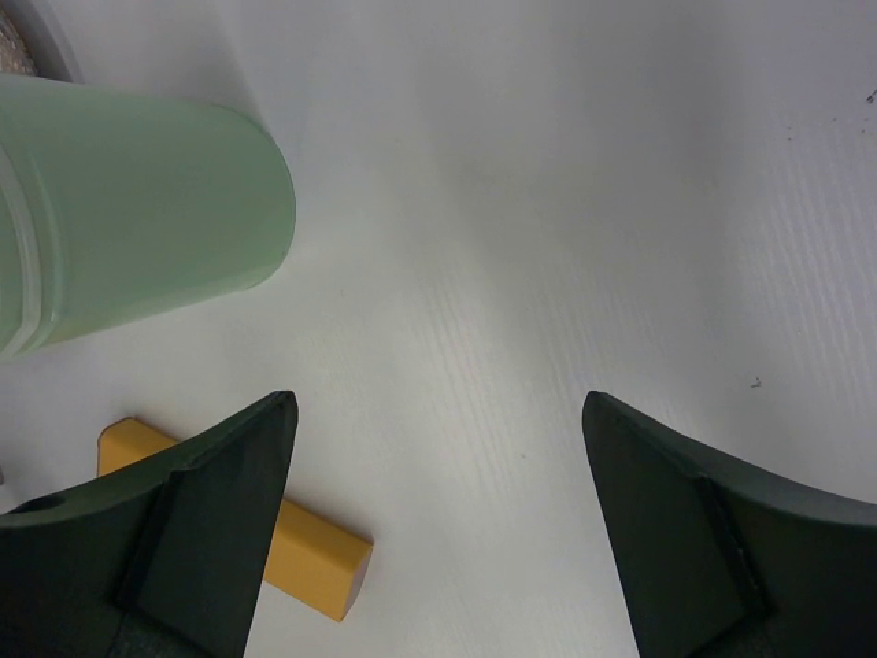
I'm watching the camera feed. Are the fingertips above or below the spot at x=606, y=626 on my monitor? above
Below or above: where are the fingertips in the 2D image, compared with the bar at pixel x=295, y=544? above
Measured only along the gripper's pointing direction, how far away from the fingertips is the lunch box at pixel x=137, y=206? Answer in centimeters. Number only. 8.7
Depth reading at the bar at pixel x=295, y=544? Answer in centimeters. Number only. 32.8
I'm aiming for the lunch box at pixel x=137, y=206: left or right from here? left
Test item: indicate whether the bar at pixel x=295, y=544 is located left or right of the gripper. left
